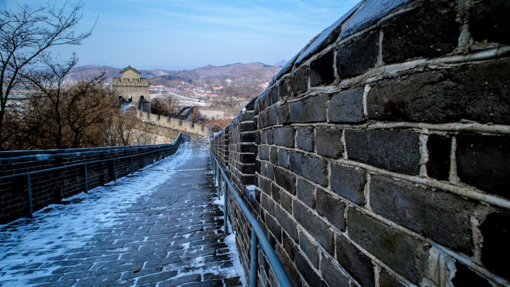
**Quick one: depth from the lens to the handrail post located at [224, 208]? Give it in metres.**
roughly 4.42 metres

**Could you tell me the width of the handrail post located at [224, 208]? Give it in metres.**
roughly 0.05 metres

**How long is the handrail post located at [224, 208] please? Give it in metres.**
roughly 0.87 metres

